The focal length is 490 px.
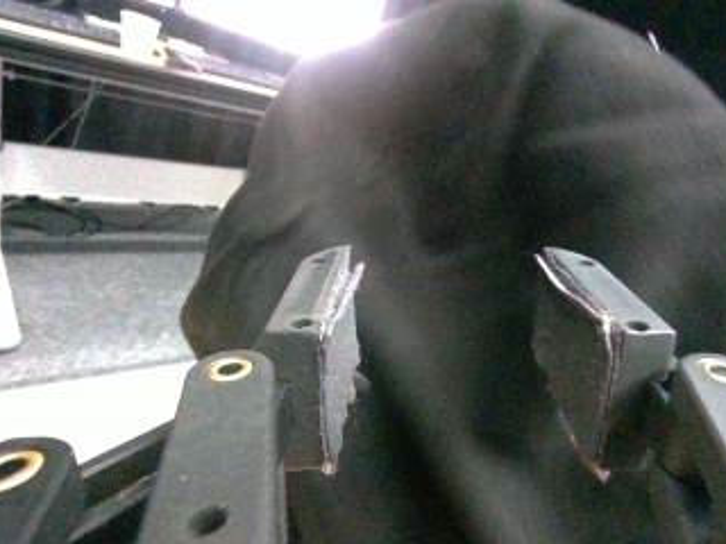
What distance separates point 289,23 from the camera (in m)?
1.472

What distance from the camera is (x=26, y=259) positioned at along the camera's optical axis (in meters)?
1.592

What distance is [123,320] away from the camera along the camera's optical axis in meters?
1.494

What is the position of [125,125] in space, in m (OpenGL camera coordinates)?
(-0.802, 0.498, -1.735)

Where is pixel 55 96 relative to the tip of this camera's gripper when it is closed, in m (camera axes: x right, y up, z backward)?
(-0.966, 0.552, -1.483)

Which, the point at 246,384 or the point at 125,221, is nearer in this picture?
the point at 246,384

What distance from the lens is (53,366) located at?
4.202ft

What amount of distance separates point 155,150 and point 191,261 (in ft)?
1.371

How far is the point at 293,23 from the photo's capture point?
1479 millimetres

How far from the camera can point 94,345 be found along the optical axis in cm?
138.0

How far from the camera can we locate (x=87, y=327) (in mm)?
1426

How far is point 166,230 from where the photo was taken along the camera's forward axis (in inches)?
79.40

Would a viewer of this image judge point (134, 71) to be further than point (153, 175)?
No

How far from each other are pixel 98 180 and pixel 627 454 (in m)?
1.688

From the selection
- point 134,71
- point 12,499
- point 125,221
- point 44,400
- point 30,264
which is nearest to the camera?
point 12,499

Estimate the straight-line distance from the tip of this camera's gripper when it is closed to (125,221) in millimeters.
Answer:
2094

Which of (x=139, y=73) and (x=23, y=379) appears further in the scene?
(x=23, y=379)

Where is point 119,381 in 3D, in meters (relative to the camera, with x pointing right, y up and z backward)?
(-0.619, -0.281, -1.304)

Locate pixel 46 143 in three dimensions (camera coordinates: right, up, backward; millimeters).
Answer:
(-1006, 409, -1646)

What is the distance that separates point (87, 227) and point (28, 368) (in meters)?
0.727

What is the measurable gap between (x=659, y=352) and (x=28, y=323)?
160.5 cm

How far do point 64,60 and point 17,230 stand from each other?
105.1 cm

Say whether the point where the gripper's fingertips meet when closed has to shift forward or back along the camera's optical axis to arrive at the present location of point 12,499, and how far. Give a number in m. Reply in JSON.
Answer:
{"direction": "back", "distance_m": 0.057}

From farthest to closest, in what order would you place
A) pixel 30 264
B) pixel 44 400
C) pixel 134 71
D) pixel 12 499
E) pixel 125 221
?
pixel 125 221 > pixel 30 264 > pixel 44 400 > pixel 134 71 > pixel 12 499

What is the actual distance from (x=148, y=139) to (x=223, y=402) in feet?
6.377

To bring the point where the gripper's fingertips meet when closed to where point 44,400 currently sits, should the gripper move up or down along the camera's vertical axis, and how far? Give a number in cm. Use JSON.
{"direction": "down", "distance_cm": 28.9}

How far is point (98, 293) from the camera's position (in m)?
1.565
